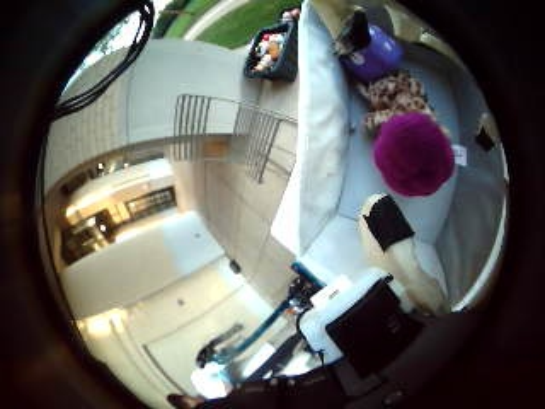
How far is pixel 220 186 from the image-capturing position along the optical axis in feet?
7.06

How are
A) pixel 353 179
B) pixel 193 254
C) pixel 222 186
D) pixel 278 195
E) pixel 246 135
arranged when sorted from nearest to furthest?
pixel 353 179 → pixel 246 135 → pixel 278 195 → pixel 222 186 → pixel 193 254

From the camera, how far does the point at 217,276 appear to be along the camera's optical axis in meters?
2.61

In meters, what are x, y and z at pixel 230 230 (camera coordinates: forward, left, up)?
(2.422, 0.791, -0.577)

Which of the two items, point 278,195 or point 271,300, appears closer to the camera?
point 278,195

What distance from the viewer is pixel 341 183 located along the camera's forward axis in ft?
0.66

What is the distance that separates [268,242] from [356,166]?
167.6cm

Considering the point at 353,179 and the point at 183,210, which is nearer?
the point at 353,179

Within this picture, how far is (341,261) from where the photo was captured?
0.14 m

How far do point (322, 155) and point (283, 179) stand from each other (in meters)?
1.14

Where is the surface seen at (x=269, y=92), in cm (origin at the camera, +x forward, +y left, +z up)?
(101.6, 1.4, 105.3)

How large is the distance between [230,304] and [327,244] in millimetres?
3137

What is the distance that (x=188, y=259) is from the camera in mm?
2648

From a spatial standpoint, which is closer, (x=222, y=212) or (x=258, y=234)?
(x=258, y=234)

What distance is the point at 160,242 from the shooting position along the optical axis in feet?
8.83

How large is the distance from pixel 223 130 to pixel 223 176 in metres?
1.01

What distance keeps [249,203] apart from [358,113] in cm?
165.2

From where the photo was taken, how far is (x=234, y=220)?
86.23 inches

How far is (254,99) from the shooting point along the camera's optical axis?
42.30 inches

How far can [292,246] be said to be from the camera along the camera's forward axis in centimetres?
35.9

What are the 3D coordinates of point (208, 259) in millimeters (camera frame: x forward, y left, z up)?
(2836, 1553, -1451)

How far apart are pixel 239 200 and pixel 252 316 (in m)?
2.48

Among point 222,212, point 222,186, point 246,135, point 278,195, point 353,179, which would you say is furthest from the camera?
point 222,212
